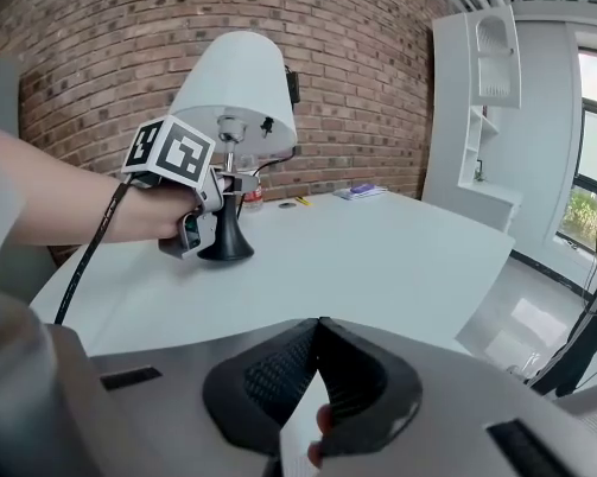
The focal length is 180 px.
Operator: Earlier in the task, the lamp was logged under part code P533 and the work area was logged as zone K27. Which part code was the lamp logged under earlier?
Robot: The lamp was logged under part code P533.
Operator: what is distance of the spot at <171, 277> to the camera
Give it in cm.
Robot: 28.3
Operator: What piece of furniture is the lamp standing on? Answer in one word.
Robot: Table
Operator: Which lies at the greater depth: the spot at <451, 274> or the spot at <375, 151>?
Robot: spot at <375, 151>
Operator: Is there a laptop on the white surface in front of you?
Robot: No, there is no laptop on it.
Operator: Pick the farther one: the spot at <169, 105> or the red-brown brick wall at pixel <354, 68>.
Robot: red-brown brick wall at pixel <354, 68>
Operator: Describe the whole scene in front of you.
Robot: A lamp with a white shade and a dark base stands on a white table, and a person's arm reaches in from the left with a handheld gripper device carrying black-and-white square markers. A brick wall runs behind the table, with a few small items near its far edge. On the right are a white cabinet with shelves and a window.
